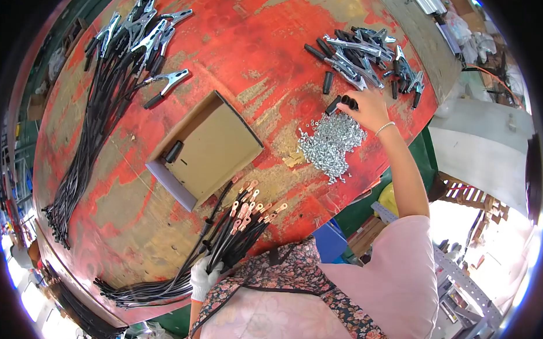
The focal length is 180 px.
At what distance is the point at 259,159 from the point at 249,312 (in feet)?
1.121

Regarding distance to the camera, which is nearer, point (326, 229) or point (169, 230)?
point (169, 230)

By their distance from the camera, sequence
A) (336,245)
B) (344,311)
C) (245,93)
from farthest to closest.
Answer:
1. (336,245)
2. (245,93)
3. (344,311)

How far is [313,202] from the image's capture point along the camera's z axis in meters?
0.495

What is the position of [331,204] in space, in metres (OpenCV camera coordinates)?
(0.178, 0.102, 0.504)

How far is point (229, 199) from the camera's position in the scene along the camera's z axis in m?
0.460

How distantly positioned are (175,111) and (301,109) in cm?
31.8

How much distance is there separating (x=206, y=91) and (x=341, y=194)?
0.470m

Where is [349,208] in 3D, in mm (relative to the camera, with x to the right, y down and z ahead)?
(651, 318, 1355)

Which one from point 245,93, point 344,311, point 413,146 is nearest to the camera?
point 344,311

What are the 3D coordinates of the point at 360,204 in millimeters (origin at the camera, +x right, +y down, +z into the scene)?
(779, 299, 1389)

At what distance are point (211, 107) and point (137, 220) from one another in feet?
1.381

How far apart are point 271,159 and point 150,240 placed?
47.6cm

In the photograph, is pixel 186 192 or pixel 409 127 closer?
pixel 186 192

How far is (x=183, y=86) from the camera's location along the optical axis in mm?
368

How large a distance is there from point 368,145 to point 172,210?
2.002 ft

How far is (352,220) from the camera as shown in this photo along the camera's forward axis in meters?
1.406

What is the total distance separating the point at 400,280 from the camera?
160mm

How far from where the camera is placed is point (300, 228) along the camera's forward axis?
511mm

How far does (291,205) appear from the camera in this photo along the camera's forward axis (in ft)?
1.610

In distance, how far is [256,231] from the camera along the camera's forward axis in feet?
1.572

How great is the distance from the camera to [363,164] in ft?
1.601

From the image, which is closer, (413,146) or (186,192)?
(186,192)
